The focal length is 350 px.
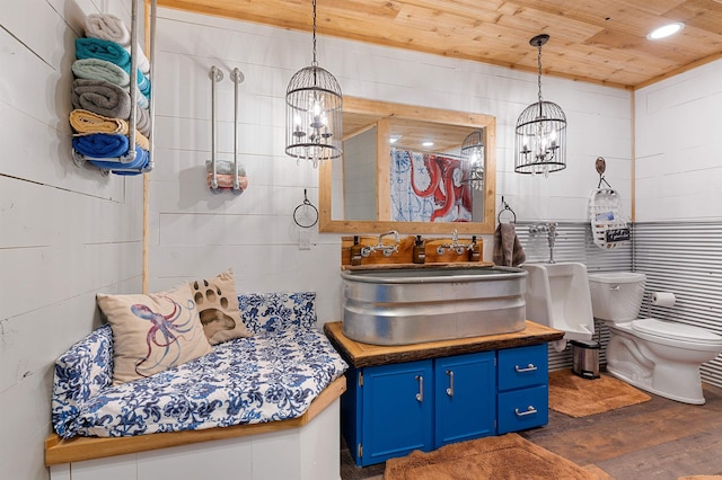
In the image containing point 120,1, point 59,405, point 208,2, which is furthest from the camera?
point 208,2

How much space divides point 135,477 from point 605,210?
375 cm

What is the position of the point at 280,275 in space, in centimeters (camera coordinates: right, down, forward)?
(-53, 23, 227)

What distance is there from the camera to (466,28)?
7.80ft

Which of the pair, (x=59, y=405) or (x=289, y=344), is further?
(x=289, y=344)

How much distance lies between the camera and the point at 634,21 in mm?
2334

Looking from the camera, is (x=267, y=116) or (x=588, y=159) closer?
(x=267, y=116)

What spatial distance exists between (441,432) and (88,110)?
2.18 meters

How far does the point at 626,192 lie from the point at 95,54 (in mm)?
4065

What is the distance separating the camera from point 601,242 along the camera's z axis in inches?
122

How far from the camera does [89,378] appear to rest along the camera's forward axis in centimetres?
124

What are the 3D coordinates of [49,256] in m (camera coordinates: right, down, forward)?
(-1.00, 0.05, 1.12)

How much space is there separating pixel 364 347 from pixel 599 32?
2.70 m

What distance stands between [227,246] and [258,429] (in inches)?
45.7

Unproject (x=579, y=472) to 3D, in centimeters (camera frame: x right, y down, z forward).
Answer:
(108, 115, 172)

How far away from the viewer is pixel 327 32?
2383 mm

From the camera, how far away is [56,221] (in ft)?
3.82

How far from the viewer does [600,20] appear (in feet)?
7.61

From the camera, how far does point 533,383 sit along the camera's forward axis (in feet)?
6.95

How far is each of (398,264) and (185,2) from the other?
2116 mm

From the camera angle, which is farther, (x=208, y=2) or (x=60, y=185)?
(x=208, y=2)

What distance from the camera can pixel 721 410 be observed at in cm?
238

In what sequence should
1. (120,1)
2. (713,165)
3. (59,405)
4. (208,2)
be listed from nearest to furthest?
(59,405) < (120,1) < (208,2) < (713,165)
